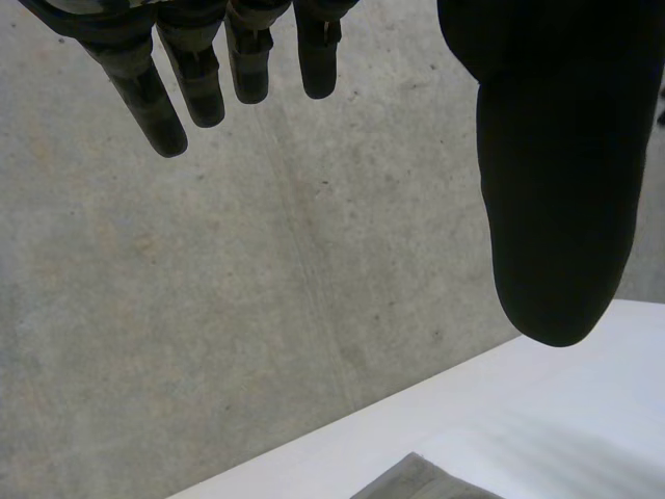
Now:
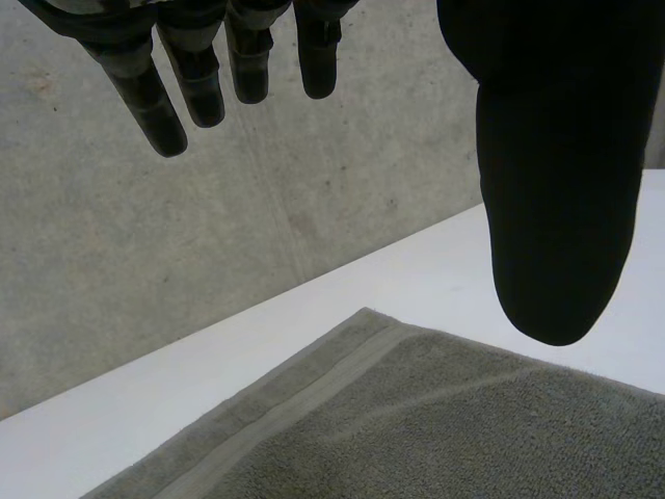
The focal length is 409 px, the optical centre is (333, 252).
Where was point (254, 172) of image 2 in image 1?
[311, 309]
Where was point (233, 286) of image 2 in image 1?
[287, 414]
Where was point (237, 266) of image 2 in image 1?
[292, 395]
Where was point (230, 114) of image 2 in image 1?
[291, 259]
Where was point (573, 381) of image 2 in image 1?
out of view
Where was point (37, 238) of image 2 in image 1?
[125, 369]
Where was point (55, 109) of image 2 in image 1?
[153, 262]
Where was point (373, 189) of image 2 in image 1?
[419, 322]
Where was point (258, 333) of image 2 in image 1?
[310, 468]
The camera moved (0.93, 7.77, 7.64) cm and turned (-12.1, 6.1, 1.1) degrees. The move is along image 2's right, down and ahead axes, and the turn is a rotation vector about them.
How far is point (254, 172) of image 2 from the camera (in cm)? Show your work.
Match in image 1: (311, 309)
Lens distortion: small
Corrected for the turn = (311, 309) rotated by (12.1, -6.1, -1.1) degrees = (267, 223)
Parallax in y = 223 - 172 = 51 px
Pixels from centre = 223 - 252 = -29 px
Depth = (focal length * move down - pixels from centre * move ahead) / parallax = (409 * 7.77 - (-29) * 7.64) / 51 = (3177.93 - (-221.56)) / 51 = 3399.49 / 51 = 66.7 cm
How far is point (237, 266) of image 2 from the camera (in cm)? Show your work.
Match in image 1: (292, 395)
Lens distortion: small
Corrected for the turn = (292, 395) rotated by (12.1, -6.1, -1.1) degrees = (252, 306)
Parallax in y = 306 - 266 = 40 px
Pixels from centre = 306 - 252 = 54 px
Depth = (focal length * move down - pixels from centre * move ahead) / parallax = (409 * 7.77 - 54 * 7.64) / 40 = (3177.93 - 412.56) / 40 = 2765.37 / 40 = 69.1 cm
